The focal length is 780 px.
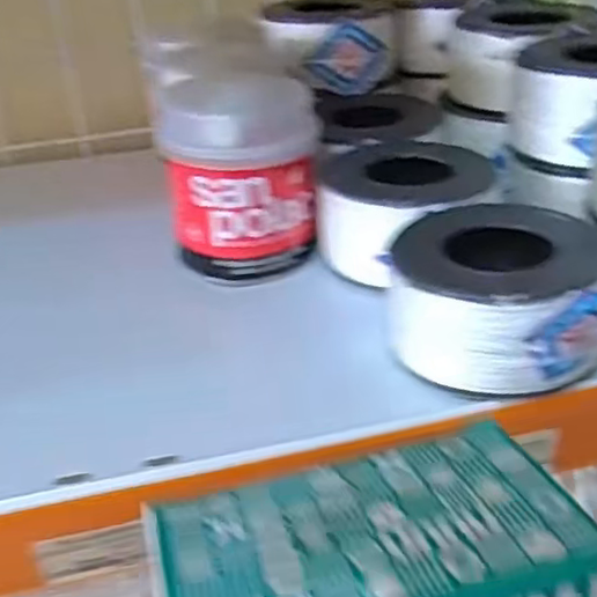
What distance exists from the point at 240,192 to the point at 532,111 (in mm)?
141

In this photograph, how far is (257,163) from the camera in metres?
0.352

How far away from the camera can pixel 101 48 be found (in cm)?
53.1

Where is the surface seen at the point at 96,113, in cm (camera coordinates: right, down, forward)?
(-13.8, -12.6, 54.8)

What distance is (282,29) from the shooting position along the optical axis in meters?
0.479

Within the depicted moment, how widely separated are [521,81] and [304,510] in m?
0.278

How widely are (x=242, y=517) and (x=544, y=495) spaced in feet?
0.200

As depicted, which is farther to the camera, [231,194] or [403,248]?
[231,194]

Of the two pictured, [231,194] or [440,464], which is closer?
[440,464]

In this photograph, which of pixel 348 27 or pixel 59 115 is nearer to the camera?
pixel 348 27

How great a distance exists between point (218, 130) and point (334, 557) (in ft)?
0.777

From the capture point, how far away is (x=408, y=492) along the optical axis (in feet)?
0.527

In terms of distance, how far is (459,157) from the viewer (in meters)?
0.380

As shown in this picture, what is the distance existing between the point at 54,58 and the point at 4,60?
31 mm

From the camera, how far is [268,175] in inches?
14.01

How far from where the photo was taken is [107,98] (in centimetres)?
54.4

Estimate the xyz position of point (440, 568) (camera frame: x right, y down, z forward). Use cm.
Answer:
(2.6, 4.9, 13.7)

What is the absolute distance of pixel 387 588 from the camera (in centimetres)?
13.4

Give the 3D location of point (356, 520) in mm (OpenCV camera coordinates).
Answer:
(12, 44, 154)

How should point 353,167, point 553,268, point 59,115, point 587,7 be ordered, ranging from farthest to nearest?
point 59,115 > point 587,7 > point 353,167 > point 553,268

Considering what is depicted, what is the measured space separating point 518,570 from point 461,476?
0.098 ft

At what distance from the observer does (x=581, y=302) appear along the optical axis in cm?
25.7

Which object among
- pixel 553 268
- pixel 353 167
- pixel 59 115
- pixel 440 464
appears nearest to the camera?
pixel 440 464
